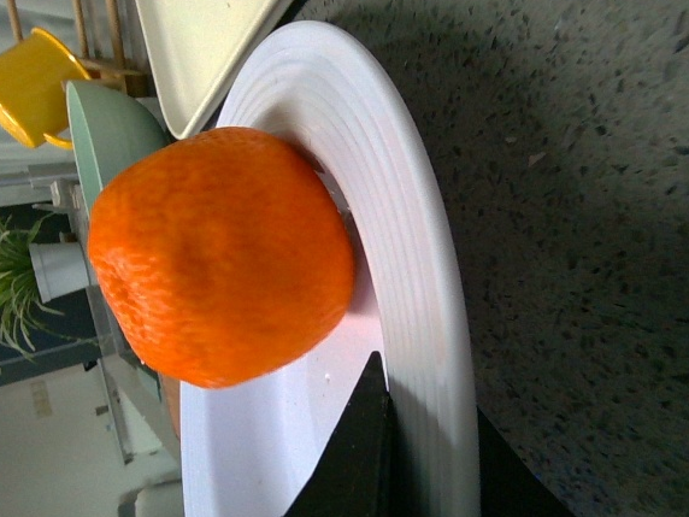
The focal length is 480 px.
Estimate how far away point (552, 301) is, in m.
0.103
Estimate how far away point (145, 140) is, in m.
0.312
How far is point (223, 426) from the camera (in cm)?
20.4
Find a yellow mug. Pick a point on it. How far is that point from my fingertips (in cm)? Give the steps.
Where the fingertips would meet: at (387, 365), depth ~ 10.0 cm
Yellow mug: at (18, 86), depth ~ 37.0 cm
Ahead = object depth - fingertip depth = 37.0 - 10.0 = 27.0 cm
Right of the fingertips ~ -26.6 cm
Down from the fingertips ~ -15.6 cm
Total distance = sqrt(ahead**2 + right**2 + down**2) = sqrt(27.0**2 + (-26.6)**2 + (-15.6)**2) = 41.0 cm
